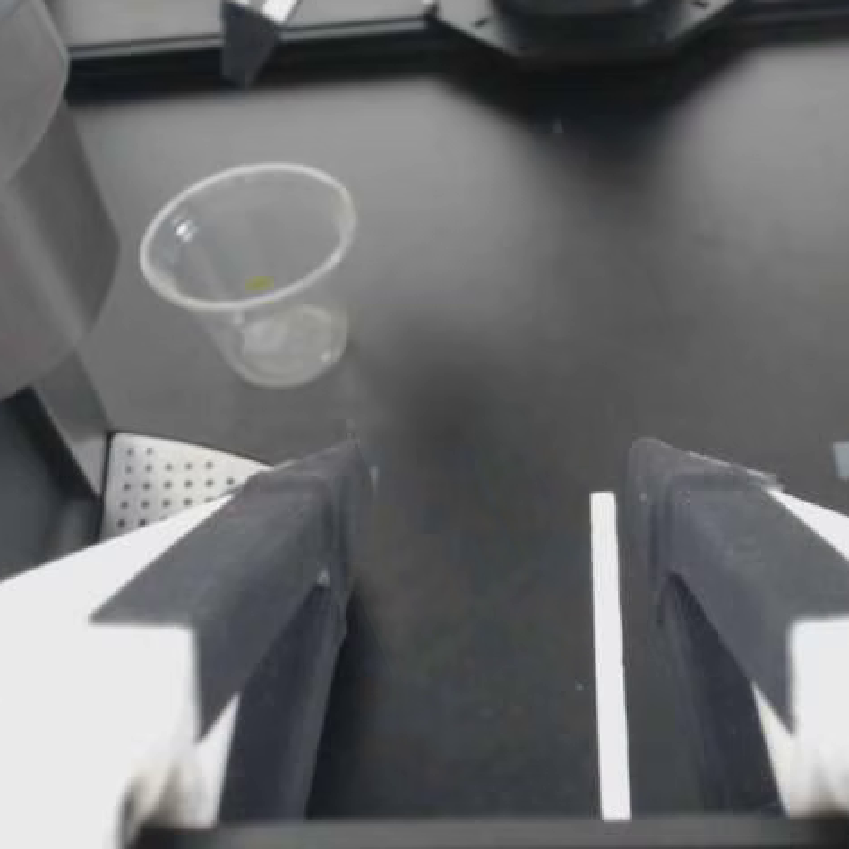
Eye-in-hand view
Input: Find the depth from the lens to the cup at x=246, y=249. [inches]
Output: around 21.1 inches
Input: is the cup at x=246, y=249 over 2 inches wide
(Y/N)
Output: Y
